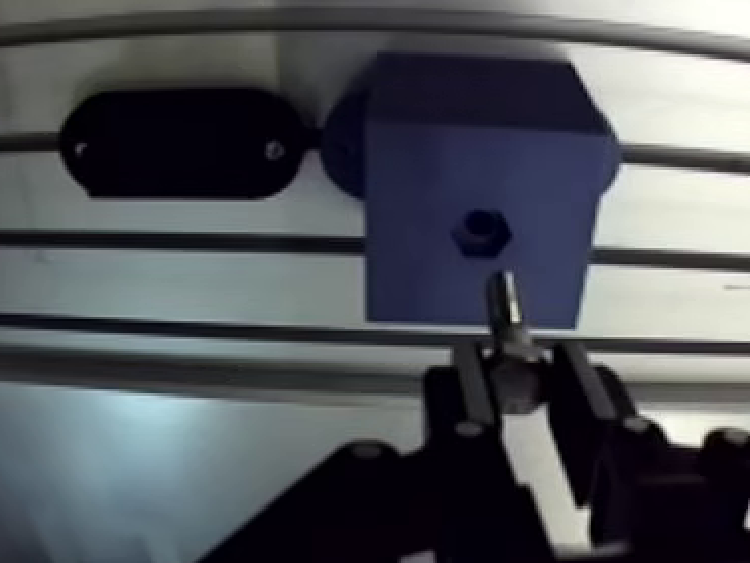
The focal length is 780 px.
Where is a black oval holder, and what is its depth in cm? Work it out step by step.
Pixel: (180, 140)
Opposite edges: (187, 87), (187, 198)
Apparent size = 198 - 87 = 111 px
Actual size: about 4.5 cm
Depth = focal length * actual size / apparent size = 780 * 4.5 / 111 = 31.6 cm
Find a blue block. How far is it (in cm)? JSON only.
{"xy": [482, 184], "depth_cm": 23.7}
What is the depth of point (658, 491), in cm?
10.9
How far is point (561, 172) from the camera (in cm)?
23.3
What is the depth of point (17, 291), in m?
0.360
